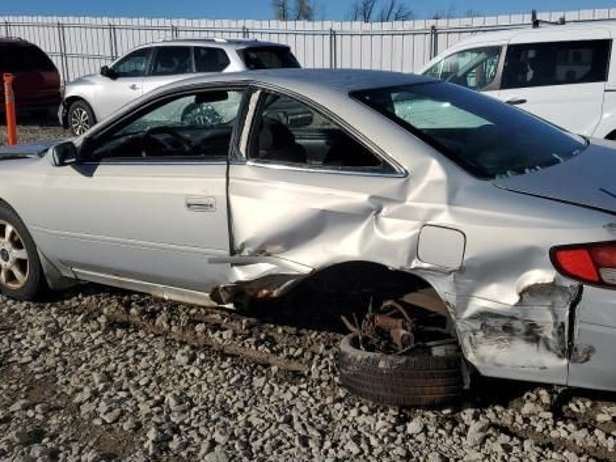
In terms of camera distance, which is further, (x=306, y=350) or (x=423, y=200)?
(x=306, y=350)

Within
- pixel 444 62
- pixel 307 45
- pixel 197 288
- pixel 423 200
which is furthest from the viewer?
pixel 307 45

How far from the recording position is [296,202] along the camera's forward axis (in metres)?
3.27

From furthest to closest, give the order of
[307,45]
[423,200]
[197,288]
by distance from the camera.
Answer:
1. [307,45]
2. [197,288]
3. [423,200]

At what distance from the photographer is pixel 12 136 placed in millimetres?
10269

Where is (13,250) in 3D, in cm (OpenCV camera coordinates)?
(-192, 13, 464)

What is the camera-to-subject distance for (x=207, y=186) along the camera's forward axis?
3588mm

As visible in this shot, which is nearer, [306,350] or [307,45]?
[306,350]

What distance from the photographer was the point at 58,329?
4.29 meters

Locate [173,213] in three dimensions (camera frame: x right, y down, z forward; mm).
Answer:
(-710, -90, 3727)

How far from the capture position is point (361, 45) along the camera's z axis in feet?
55.7

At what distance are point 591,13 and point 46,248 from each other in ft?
42.1

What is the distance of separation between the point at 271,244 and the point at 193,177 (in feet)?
2.04

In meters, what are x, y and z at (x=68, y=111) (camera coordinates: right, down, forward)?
(-4.27, -2.13, 12.68)

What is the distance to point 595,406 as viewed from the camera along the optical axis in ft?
10.3

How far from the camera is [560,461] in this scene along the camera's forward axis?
109 inches

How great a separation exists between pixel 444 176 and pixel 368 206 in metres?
0.36

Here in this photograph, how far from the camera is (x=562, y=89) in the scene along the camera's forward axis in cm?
792

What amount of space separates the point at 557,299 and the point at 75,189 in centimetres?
283

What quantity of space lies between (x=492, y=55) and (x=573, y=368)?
6.43m

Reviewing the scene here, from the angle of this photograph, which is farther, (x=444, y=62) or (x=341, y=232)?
(x=444, y=62)

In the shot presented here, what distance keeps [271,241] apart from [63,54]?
20979mm

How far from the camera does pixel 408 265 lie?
293cm
